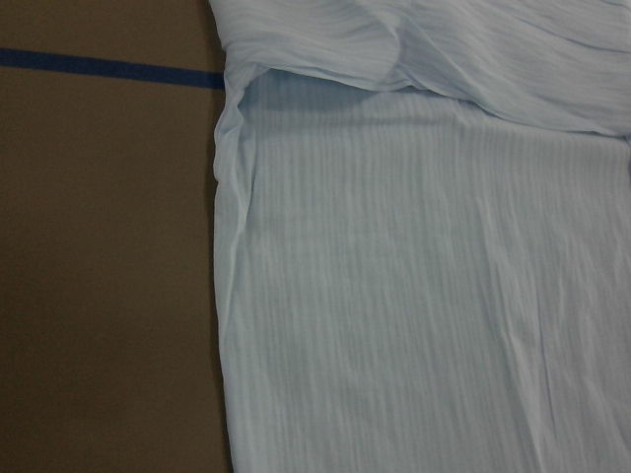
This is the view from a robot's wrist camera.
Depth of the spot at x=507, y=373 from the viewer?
23.8 cm.
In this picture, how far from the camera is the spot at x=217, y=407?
Roughly 20.7 cm from the viewpoint.
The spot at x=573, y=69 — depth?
It's about 30.1 cm away.
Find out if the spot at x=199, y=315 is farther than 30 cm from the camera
no
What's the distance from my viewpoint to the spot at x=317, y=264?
Around 23.2 cm.
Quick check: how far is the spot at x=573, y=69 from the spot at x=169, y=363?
Around 30.4 cm, point to point.
